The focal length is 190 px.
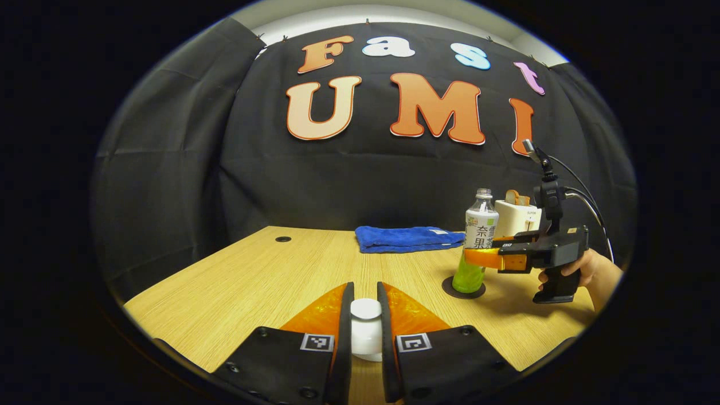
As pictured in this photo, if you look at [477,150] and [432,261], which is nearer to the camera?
[432,261]

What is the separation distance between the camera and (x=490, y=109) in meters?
0.503

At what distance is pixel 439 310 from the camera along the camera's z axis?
23.5 cm

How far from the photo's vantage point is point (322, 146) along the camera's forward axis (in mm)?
603

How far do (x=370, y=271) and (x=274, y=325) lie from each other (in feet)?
0.829

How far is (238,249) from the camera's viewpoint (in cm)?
44.0

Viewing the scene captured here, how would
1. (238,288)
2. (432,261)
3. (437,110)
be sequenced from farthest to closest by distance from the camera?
(437,110), (432,261), (238,288)

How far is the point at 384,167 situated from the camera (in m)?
0.590

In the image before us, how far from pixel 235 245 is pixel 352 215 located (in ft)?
1.369

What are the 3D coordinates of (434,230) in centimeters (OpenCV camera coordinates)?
(24.9, 10.4, 56.8)

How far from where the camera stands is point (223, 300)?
8.31 inches

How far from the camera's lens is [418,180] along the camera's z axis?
58.7cm

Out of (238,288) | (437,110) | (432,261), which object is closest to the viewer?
(238,288)

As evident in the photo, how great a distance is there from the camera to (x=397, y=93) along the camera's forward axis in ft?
1.750

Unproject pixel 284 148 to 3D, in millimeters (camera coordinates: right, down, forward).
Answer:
(-283, -229, 621)

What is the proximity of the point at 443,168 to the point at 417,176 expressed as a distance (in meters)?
0.101

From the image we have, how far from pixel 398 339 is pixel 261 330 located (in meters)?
0.069

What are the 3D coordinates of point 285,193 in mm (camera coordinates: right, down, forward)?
(-283, -39, 652)

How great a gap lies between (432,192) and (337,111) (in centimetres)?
46.7

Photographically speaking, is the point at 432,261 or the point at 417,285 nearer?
the point at 417,285

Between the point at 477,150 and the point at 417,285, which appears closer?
the point at 417,285

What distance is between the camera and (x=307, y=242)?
0.550 meters

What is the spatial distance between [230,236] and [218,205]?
0.640ft
